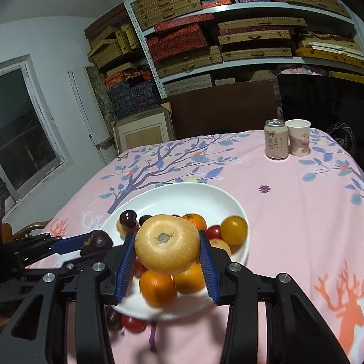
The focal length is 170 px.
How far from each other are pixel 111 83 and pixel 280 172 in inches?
68.67

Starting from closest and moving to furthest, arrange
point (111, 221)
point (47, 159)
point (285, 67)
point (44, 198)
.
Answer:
point (111, 221), point (285, 67), point (44, 198), point (47, 159)

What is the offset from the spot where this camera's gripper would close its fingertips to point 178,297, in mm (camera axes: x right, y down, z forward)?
(8, 100, 53)

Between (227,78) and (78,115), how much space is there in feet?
4.272

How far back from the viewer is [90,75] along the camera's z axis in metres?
1.293

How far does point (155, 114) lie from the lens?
1.361 meters

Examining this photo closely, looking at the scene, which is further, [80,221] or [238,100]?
[238,100]

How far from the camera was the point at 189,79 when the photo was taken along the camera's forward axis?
119.8cm

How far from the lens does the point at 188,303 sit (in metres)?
0.162

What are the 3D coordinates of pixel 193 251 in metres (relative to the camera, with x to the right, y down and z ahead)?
(0.008, 0.041, 0.097)

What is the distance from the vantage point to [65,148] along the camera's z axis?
1204mm

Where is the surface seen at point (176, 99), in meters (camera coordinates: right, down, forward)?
(-0.033, -0.666, 1.276)

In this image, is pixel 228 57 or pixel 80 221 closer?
pixel 80 221

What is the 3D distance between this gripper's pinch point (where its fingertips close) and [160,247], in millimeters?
31

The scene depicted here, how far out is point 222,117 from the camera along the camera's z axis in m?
1.222

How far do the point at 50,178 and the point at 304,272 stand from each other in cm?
153.6

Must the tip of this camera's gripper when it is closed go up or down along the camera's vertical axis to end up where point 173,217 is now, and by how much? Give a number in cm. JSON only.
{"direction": "up", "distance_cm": 2.0}

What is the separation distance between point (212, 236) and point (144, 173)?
0.338 m

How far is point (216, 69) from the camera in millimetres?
1073

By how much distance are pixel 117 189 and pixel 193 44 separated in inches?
43.50

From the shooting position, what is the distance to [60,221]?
0.396m

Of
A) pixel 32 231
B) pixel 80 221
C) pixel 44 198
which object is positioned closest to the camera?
pixel 80 221

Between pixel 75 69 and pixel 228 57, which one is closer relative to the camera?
pixel 228 57

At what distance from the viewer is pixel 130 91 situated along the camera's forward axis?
4.731 ft

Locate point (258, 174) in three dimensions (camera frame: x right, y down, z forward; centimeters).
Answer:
(17.6, -1.9, 36.6)

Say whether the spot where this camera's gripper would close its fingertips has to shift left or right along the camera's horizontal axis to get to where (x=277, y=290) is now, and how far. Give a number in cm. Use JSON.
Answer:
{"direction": "right", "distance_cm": 5.3}

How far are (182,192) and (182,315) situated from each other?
232 mm
